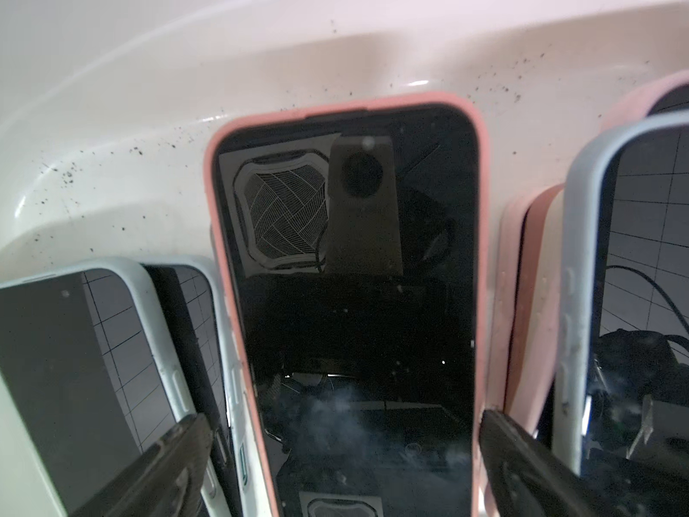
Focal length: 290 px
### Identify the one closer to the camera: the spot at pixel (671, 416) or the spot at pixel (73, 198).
the spot at pixel (671, 416)

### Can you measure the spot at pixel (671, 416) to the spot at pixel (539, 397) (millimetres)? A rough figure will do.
approximately 32 mm

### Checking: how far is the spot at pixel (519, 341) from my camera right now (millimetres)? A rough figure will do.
approximately 123 mm

